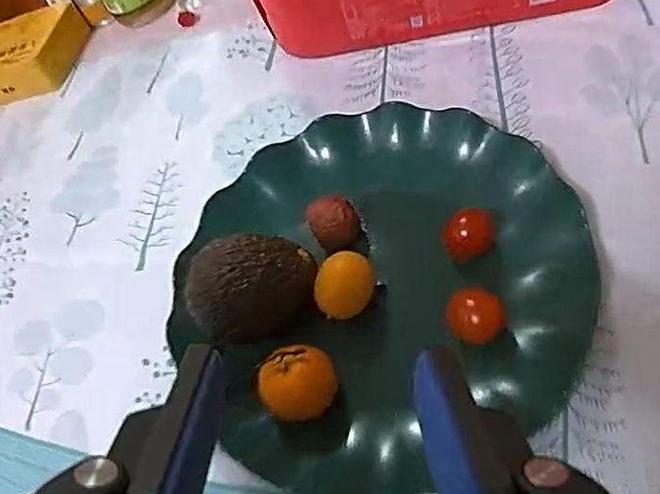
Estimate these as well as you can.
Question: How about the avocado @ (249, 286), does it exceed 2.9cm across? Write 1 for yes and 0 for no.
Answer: 1

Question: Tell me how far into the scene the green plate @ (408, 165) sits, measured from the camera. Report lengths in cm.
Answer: 36.2cm.

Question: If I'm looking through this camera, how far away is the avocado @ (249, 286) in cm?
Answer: 29.6cm.

